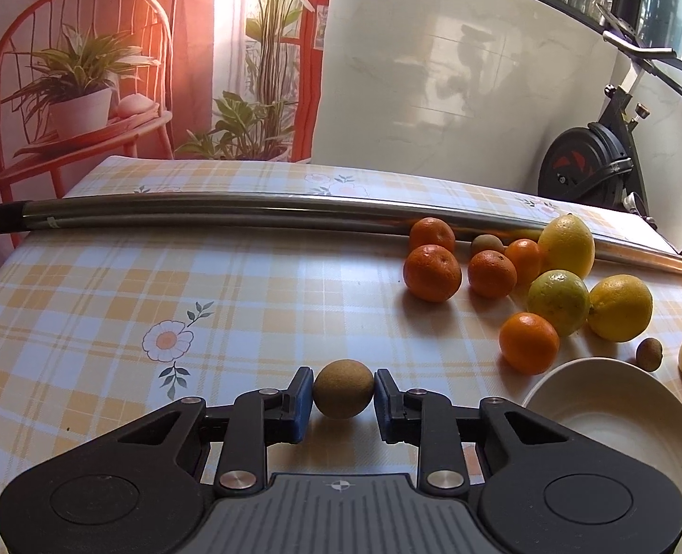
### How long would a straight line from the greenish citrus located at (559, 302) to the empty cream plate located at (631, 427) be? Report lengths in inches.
4.1 inches.

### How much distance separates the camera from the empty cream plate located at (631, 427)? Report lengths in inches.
6.2 inches.

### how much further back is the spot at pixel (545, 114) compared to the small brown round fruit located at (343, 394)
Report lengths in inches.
42.4 inches.

